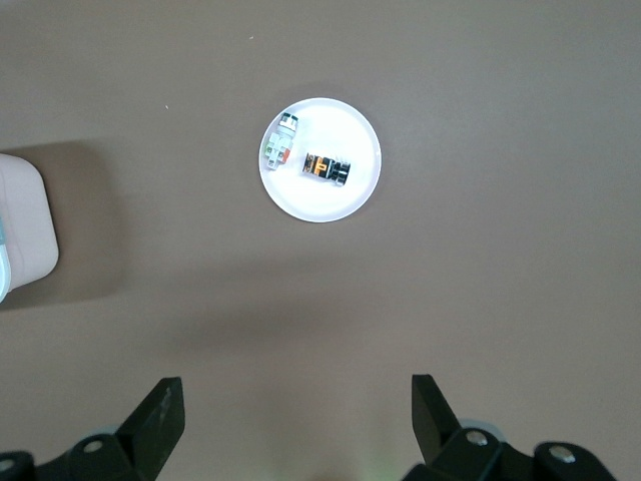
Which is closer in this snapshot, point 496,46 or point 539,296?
point 496,46

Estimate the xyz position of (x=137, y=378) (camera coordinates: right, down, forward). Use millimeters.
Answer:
(-316, 232, 656)

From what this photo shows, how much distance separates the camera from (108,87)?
59.5cm

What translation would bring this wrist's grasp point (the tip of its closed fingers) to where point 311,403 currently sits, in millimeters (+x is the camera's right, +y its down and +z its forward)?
(-7, 211, 486)

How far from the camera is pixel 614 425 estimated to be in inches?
25.02

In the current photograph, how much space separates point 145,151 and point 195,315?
10.75 inches

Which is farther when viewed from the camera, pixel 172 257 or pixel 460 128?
pixel 172 257

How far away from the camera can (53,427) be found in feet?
2.211

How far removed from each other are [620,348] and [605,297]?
0.295 feet

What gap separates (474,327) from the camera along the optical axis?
62.3 centimetres

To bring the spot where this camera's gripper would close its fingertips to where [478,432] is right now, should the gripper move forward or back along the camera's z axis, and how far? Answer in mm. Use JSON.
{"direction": "back", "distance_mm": 59}

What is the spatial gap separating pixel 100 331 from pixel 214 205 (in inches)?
11.50

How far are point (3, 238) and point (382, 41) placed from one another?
580 mm

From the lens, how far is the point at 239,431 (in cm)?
66.1

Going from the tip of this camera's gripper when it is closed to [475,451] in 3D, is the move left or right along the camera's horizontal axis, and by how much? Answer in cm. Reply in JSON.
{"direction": "right", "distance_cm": 5.0}

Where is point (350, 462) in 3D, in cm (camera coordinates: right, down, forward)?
(4.7, 37.9, 66.2)

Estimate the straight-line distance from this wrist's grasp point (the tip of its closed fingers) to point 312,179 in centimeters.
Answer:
46.5

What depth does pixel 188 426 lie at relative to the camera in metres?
0.664

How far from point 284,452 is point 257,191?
17.55 inches

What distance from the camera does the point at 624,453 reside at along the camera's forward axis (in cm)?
64.1

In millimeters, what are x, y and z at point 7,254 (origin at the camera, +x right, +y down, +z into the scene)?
(-414, 16, 503)

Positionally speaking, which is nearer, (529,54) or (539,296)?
(529,54)

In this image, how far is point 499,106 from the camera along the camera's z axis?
0.577 meters

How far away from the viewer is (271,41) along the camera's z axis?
0.578 metres

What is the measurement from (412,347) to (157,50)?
0.612 metres
